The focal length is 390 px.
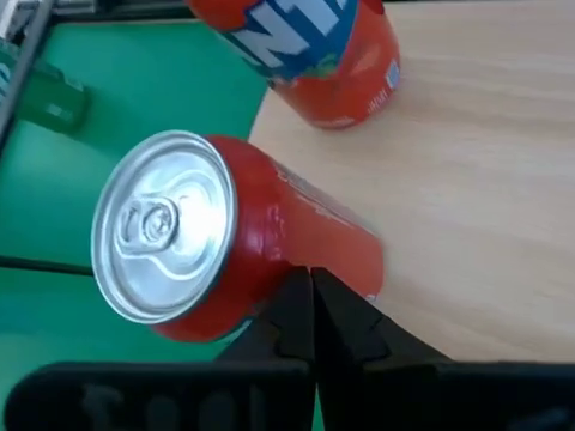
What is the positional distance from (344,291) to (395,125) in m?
0.145

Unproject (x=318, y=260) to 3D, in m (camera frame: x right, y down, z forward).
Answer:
(0.010, 0.014, 0.125)

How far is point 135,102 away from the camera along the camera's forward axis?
15.86 inches

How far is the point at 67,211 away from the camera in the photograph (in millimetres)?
421

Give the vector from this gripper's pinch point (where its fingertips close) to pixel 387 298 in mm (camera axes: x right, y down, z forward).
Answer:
(42, 22, 82)

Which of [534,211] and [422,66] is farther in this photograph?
[422,66]

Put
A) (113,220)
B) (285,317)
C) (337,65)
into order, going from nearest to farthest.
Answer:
1. (285,317)
2. (113,220)
3. (337,65)

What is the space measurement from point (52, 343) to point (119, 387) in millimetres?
432

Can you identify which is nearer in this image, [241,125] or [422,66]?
[422,66]

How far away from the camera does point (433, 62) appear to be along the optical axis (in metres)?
0.206

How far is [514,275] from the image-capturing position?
0.169 meters

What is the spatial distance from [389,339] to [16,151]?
0.598 m

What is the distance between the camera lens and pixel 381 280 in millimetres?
191

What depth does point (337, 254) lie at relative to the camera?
138 mm

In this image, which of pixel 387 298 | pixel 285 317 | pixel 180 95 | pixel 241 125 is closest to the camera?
pixel 285 317

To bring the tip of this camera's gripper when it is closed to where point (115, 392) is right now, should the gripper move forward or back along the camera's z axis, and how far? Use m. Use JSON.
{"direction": "back", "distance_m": 0.076}

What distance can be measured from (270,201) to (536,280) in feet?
0.417

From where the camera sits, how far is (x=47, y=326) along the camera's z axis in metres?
0.393

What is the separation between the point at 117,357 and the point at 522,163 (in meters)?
0.334

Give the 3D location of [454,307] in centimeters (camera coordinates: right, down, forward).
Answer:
(7.5, 4.1, 17.7)

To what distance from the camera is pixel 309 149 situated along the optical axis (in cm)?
23.2

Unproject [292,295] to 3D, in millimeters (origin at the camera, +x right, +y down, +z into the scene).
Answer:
(1, 17, 85)

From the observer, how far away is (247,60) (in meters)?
0.167

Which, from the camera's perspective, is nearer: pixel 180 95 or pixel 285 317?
pixel 285 317

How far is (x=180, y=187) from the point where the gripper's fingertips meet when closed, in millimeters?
47

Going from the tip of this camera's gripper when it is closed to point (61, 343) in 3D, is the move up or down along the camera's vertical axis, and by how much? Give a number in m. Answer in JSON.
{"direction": "down", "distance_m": 0.108}

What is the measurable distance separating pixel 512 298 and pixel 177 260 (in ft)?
0.467
